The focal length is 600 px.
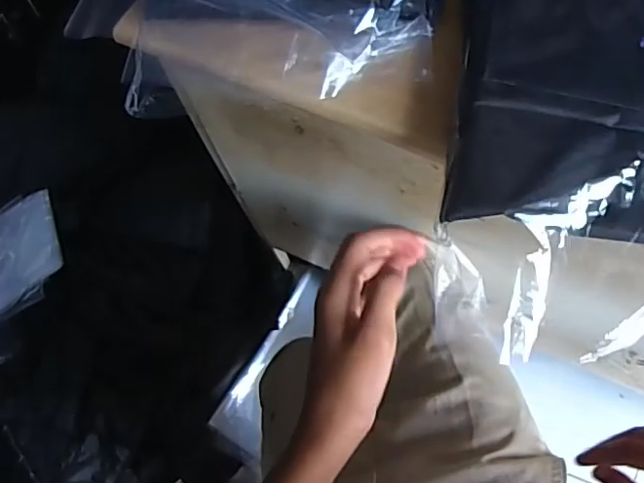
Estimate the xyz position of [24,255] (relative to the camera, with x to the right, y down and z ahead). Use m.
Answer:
(-0.563, 0.023, 1.022)

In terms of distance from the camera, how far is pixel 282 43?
1.595ft

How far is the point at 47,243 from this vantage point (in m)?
1.033

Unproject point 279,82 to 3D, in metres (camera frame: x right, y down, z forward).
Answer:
(-0.040, -0.133, 0.501)

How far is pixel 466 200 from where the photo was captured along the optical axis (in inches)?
15.90

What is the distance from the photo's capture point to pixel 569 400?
109.5 centimetres

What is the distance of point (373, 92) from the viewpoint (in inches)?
18.58

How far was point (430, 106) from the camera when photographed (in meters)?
0.464

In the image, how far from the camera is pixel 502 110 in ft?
1.371

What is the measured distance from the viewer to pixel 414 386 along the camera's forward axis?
22.78 inches

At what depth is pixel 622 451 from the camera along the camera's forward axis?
1.093 feet
